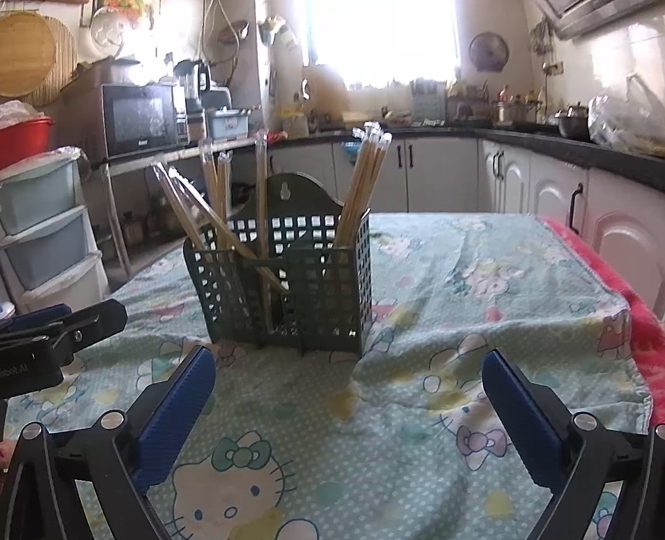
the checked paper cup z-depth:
no checked paper cup visible
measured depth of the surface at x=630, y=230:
39 centimetres
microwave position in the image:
x=138, y=120
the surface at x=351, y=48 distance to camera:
207 centimetres
